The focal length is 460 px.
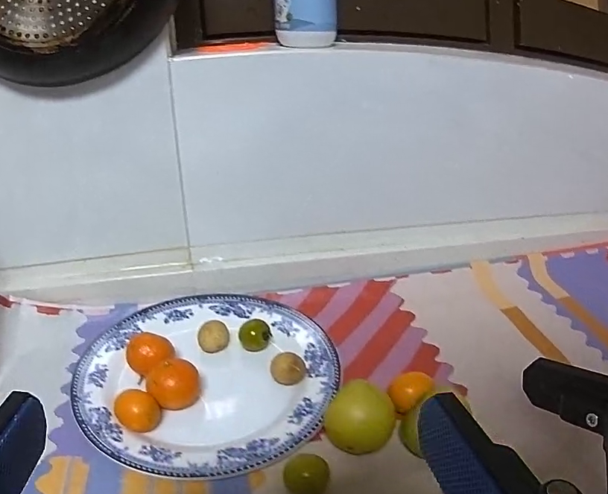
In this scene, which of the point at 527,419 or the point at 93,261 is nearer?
the point at 527,419

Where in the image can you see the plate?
[316, 401]

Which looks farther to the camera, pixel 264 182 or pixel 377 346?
pixel 264 182

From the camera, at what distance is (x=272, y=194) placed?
17.28 inches

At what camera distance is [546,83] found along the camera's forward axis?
0.450 m

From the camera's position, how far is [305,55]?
0.387 m

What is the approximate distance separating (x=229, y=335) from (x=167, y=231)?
4.80 inches

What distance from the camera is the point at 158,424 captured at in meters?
0.306

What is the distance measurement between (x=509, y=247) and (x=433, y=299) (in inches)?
5.34

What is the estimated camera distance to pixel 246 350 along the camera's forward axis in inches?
15.30

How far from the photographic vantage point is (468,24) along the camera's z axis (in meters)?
0.472

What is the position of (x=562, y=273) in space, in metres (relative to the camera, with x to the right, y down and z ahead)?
(0.326, 0.029, 0.507)

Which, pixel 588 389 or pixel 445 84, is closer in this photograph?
pixel 588 389

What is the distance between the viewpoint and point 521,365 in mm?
371

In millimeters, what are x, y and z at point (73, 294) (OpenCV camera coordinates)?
(-231, 47, 417)

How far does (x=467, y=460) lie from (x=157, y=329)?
1.196 ft

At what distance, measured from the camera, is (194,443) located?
0.959 ft

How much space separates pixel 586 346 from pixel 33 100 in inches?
22.61
